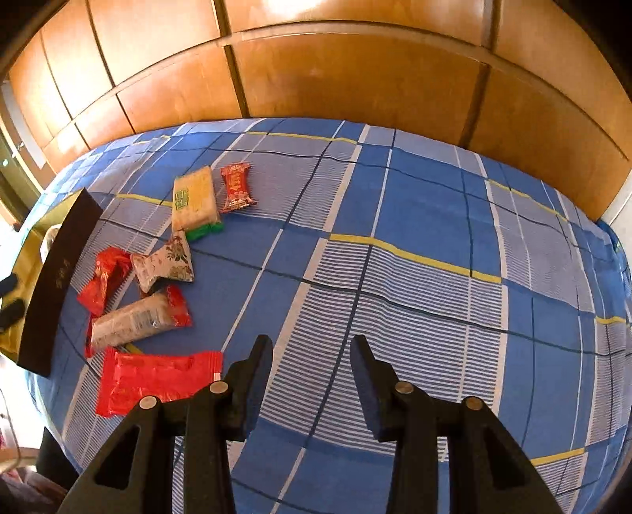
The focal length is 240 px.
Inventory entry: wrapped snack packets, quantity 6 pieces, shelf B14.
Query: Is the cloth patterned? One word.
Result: Yes
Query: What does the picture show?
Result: A black gripper reaches over a checked cloth with several wrapped snack packets and an open box on its left side, in front of a wooden panel.
Query: Depth-wise, which is further back, the flat bright red packet at (154,378) or the cream-and-brown floral packet at (166,265)?
Result: cream-and-brown floral packet
Query: The point at (356,174) from the small red wrapped sweet at (236,188), distance in meters? Leave out the unit.
Result: 0.126
Query: Is the point at (276,394) less than 0.059 m out from the lens?
Result: no
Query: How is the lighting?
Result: The scene is evenly lit and clear, with a bright glare on the panel at the top.
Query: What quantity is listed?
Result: The listed quantity is 6 pieces.
